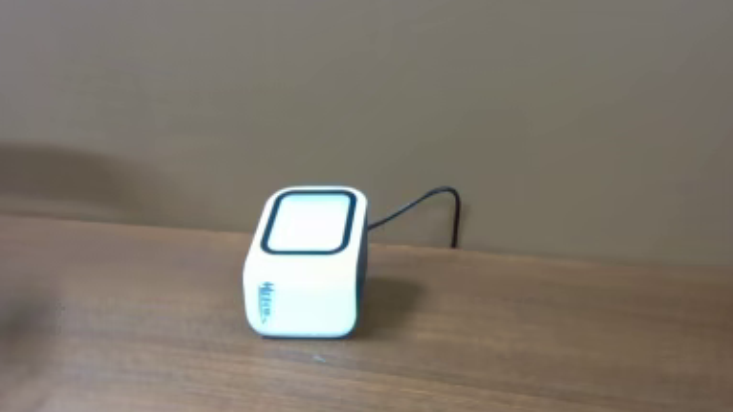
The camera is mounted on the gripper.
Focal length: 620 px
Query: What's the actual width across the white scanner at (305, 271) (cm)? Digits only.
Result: 9.4
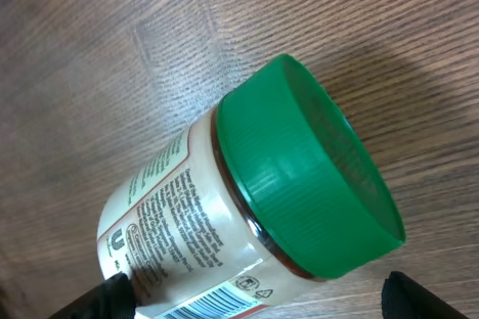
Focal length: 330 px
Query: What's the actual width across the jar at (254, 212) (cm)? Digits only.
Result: 5.5
